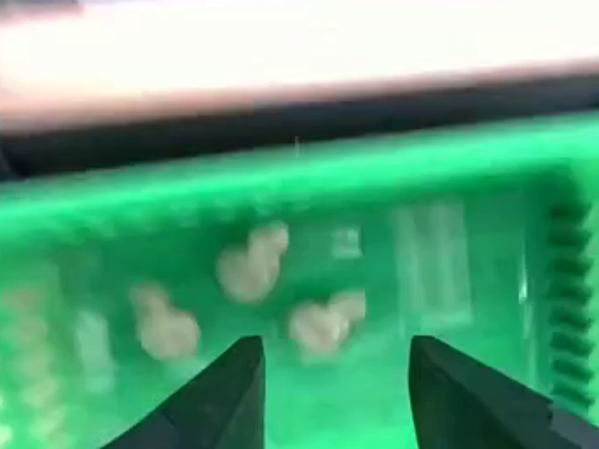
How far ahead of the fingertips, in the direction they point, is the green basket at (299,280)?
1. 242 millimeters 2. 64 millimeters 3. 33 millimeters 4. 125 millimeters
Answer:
3. 33 millimeters
